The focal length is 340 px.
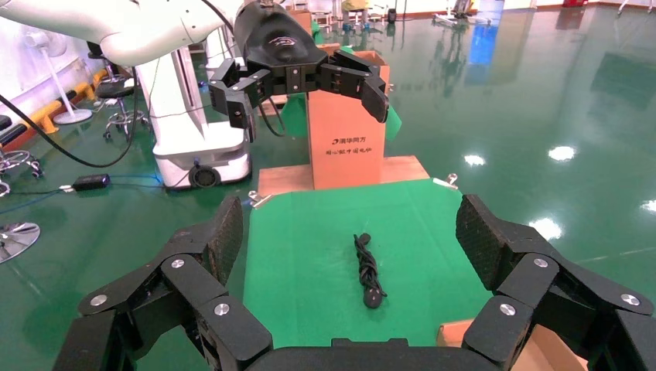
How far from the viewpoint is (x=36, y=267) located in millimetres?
815

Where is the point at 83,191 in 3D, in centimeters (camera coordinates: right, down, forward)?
(-80.8, 0.7, 109.7)

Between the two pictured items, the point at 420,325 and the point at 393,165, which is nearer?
the point at 420,325

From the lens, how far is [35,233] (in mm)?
919

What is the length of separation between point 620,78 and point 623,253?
1.55 m

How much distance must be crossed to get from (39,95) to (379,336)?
7.131 ft

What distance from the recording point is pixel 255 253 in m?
0.79

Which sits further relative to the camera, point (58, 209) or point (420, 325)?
point (58, 209)

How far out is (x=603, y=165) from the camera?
3.498ft

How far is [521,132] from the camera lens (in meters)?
1.29

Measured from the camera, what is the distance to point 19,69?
1697mm

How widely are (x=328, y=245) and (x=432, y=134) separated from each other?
2.411ft

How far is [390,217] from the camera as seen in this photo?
0.88 metres

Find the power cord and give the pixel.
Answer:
[368,270]

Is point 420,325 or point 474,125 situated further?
point 474,125

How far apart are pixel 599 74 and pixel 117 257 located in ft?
7.84

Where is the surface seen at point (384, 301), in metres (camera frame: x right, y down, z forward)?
(0.106, 0.220, 0.663)

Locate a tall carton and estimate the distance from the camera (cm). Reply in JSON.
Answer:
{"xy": [345, 139], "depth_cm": 94.7}

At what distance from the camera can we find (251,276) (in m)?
0.73
